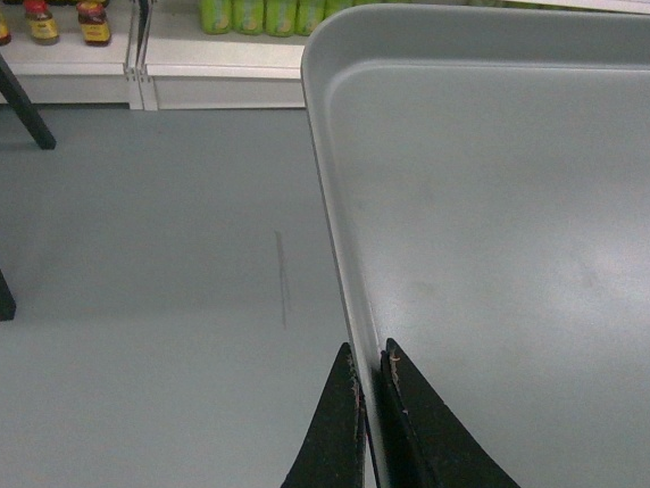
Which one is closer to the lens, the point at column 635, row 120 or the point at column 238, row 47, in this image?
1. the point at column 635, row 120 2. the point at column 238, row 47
1
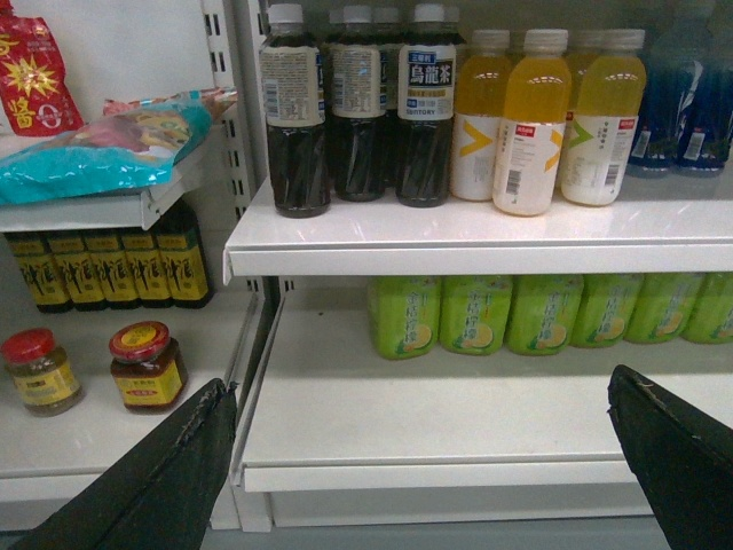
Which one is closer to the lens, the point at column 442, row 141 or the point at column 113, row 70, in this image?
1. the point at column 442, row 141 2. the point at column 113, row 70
1
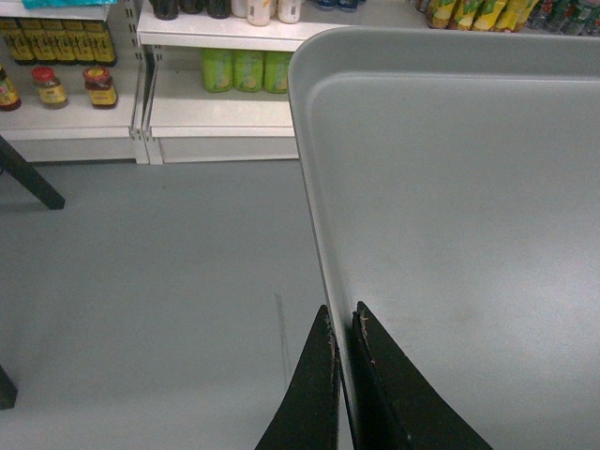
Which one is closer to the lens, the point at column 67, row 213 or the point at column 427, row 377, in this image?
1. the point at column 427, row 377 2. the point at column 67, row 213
1
